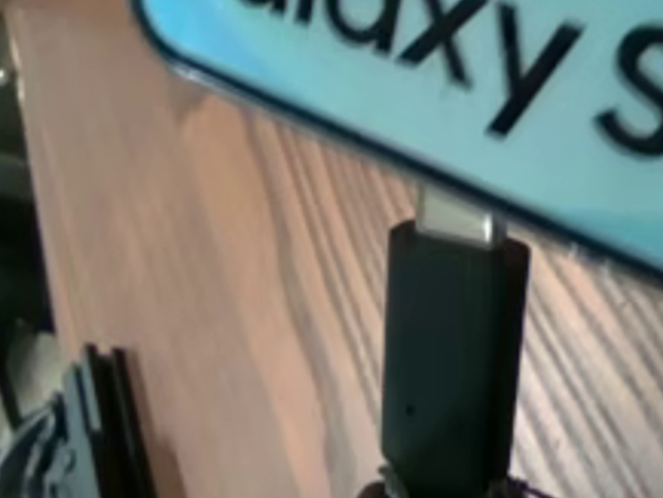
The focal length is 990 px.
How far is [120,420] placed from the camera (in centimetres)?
45.4

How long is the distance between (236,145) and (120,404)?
0.414 ft

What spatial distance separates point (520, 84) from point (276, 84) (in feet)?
0.075

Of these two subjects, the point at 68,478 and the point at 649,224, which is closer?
the point at 649,224

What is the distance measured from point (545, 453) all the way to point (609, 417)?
2.3 centimetres

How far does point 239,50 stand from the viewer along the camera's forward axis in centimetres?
8.3

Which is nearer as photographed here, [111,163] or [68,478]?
[68,478]

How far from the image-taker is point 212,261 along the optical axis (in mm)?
430

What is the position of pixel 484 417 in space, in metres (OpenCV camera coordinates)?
(0.014, 0.015, 0.087)

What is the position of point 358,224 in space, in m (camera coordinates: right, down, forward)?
(0.011, -0.009, 0.350)

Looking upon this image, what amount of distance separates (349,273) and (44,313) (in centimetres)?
217.3

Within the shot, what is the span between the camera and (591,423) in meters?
0.251

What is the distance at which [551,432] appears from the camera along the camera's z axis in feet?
0.859

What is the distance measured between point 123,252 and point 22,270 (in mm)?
1930

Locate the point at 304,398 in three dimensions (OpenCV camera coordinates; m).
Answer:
(-0.008, 0.052, 0.356)

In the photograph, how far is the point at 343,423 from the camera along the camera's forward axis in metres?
0.336

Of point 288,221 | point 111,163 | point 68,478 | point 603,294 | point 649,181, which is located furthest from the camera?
point 111,163

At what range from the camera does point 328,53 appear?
0.254ft

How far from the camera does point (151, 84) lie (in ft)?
1.706

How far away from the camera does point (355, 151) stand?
0.257 feet

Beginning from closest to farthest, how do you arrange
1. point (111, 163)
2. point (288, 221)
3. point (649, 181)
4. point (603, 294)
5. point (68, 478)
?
point (649, 181) → point (603, 294) → point (288, 221) → point (68, 478) → point (111, 163)

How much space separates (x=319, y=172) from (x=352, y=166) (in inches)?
0.88
